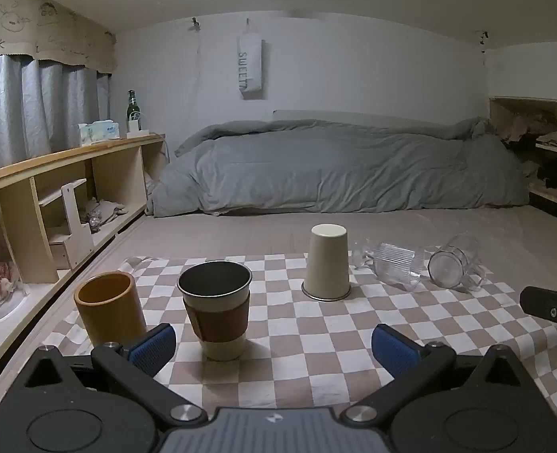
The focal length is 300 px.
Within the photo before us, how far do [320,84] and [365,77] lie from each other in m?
0.257

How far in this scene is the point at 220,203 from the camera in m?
1.112

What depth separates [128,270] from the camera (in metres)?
0.601

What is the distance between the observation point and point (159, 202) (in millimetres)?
1073

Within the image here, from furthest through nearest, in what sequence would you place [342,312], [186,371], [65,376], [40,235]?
[40,235] → [342,312] → [186,371] → [65,376]

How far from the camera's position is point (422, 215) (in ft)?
3.634

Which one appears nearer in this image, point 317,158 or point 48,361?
point 48,361

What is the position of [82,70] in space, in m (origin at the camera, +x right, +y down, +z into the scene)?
(-0.875, -0.738, 0.994)

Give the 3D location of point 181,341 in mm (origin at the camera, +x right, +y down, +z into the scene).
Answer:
(-130, 151, 358)

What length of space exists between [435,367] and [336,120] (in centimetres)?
152.8

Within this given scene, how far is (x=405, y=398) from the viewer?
0.063 m

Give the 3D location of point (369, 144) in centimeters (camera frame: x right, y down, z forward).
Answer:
(42.8, -39.0, 132.4)

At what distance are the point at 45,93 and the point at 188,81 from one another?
0.734 metres

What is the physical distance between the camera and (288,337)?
1.215 ft

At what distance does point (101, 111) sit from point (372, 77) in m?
1.433

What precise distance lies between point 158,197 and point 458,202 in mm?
1296

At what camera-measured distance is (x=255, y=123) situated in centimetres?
137.2

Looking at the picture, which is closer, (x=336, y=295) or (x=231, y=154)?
(x=336, y=295)

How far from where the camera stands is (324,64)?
1.376 metres

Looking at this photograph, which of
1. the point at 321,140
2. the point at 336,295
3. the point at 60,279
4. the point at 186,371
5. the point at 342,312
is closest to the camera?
the point at 186,371

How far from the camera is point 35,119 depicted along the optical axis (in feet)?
2.458

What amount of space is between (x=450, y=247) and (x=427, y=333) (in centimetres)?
18.1
